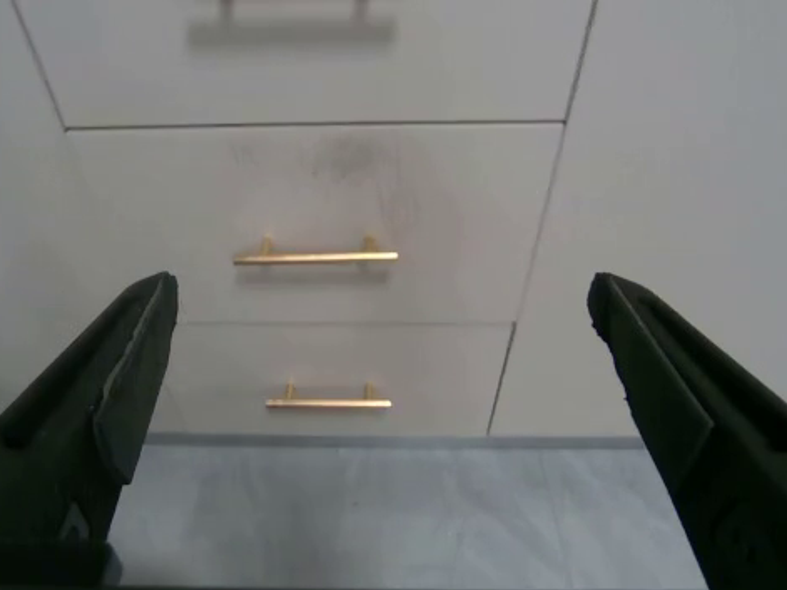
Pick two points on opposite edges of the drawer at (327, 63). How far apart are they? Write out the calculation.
Real size ≈ 41.5 cm
Endpoints: (42, 63), (575, 63)
Size in pixels = 575 - 42 = 533 px
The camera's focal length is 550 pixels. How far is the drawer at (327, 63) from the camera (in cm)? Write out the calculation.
Distance = focal length × real size / size in pixels = 550 × 41.5 / 533 = 42.8 cm
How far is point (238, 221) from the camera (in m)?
0.527
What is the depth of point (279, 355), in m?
0.667
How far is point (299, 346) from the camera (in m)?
0.657
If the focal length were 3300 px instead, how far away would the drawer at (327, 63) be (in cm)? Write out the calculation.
Distance = focal length × real size / size in pixels = 3300 × 41.5 / 533 = 256.9 cm
